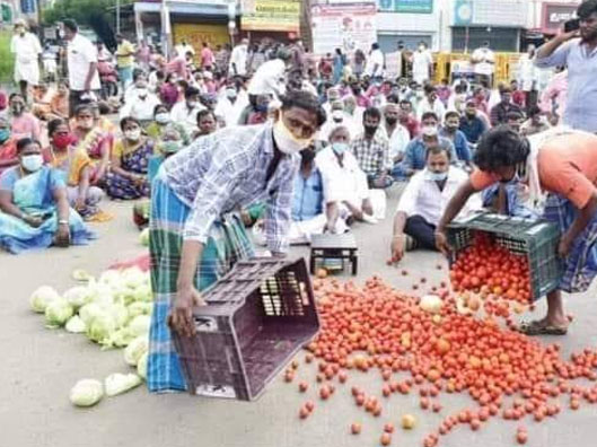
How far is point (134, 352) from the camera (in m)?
4.426
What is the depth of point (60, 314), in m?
5.129
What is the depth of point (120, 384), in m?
4.137
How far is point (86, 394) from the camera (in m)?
3.979
